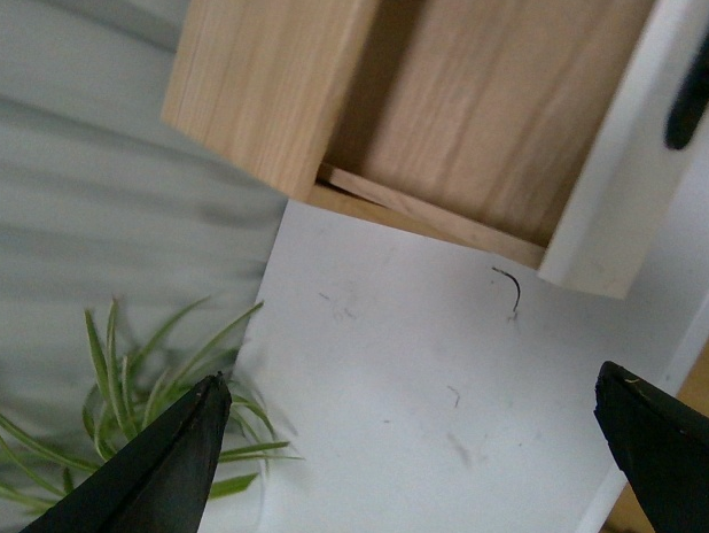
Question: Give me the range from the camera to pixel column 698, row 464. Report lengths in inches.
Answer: 2.8 in

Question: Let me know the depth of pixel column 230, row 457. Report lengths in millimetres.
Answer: 507 mm

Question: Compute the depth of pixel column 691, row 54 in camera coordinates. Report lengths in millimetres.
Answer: 149 mm

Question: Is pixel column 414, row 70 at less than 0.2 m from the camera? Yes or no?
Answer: no

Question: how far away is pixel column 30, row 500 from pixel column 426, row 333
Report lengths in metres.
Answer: 0.462 m

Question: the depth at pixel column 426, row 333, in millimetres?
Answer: 422 mm

